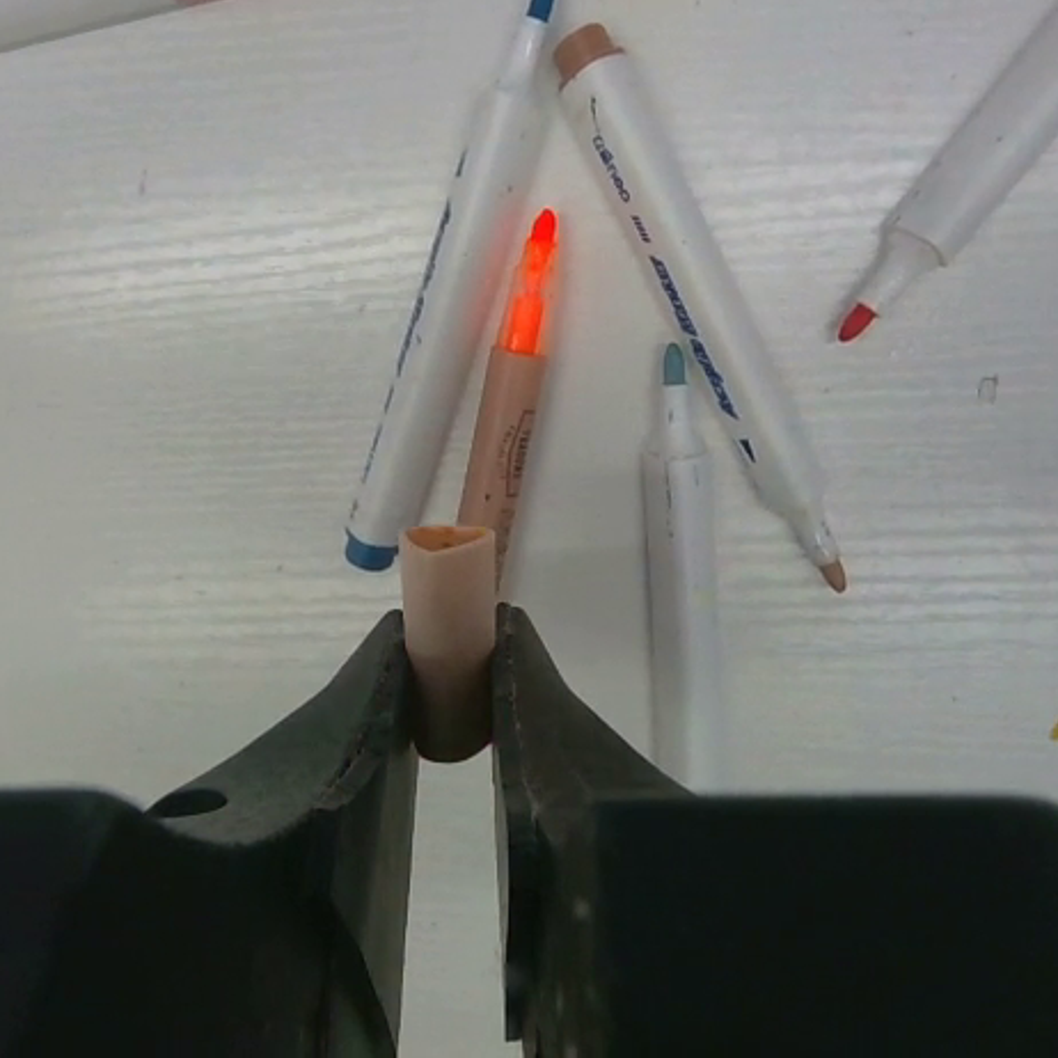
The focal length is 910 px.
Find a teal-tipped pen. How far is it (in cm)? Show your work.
Location: (681, 555)
Opposite edges: (646, 568), (712, 565)
Size in pixels = sqrt((712 - 646)^2 + (568 - 565)^2) = 66 px
True size: about 1.3 cm
Distance from the camera = focal length * true size / size in pixels = 910 * 1.3 / 66 = 17.9 cm
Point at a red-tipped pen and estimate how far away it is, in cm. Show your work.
Location: (999, 143)
Opposite edges: (972, 108), (1034, 162)
Size in pixels = sqrt((1034 - 972)^2 + (162 - 108)^2) = 82 px
True size: about 1.4 cm
Distance from the camera = focal length * true size / size in pixels = 910 * 1.4 / 82 = 15.5 cm
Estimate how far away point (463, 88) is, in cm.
16.4
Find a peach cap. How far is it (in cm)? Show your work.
Location: (447, 564)
Opposite edges: (449, 527), (449, 761)
Size in pixels = 761 - 527 = 234 px
True size: about 3.3 cm
Distance from the camera = focal length * true size / size in pixels = 910 * 3.3 / 234 = 12.8 cm
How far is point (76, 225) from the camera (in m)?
0.180
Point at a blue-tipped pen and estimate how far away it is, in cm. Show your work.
Location: (440, 305)
Opposite edges: (425, 264), (497, 286)
Size in pixels = sqrt((497 - 425)^2 + (286 - 264)^2) = 75 px
True size: about 1.4 cm
Distance from the camera = focal length * true size / size in pixels = 910 * 1.4 / 75 = 17.0 cm
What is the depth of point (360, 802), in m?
0.074
